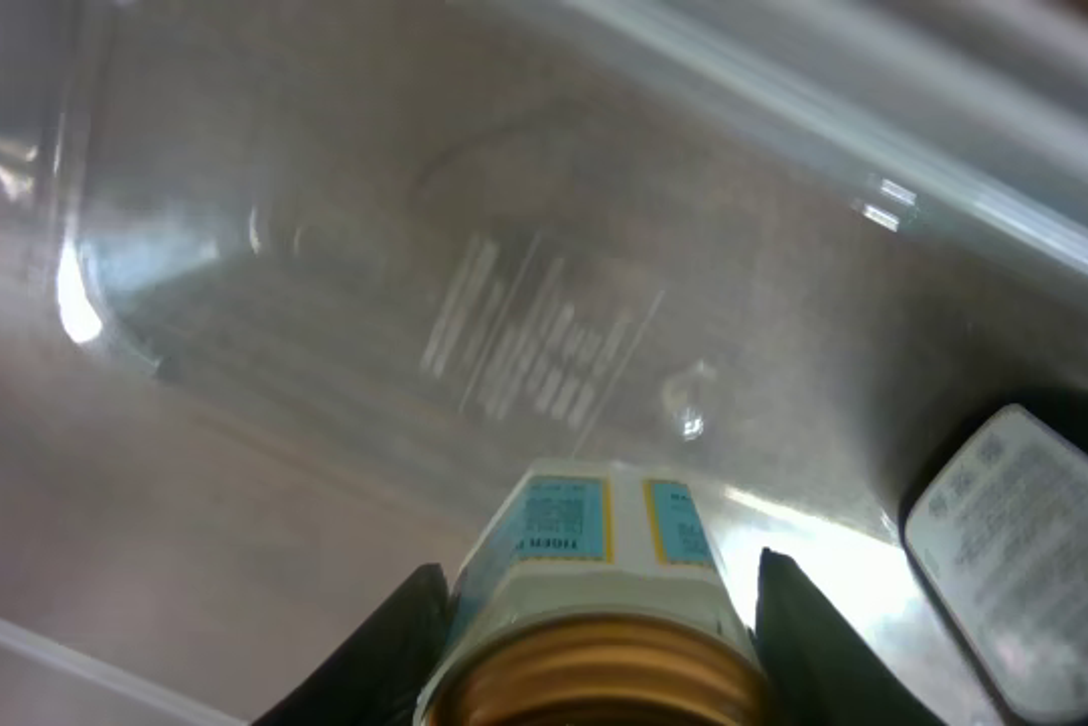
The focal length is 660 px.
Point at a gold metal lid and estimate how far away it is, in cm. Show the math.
Location: (595, 668)
Edges: (464, 670), (756, 670)
Size in pixels = 756 - 464 = 292 px
Actual size: about 3.1 cm
Distance = focal length * actual size / size in pixels = 660 * 3.1 / 292 = 7.0 cm
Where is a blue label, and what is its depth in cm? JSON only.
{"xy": [675, 517], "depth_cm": 9.0}
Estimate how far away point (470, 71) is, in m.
0.129
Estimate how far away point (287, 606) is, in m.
0.188
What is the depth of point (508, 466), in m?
0.162
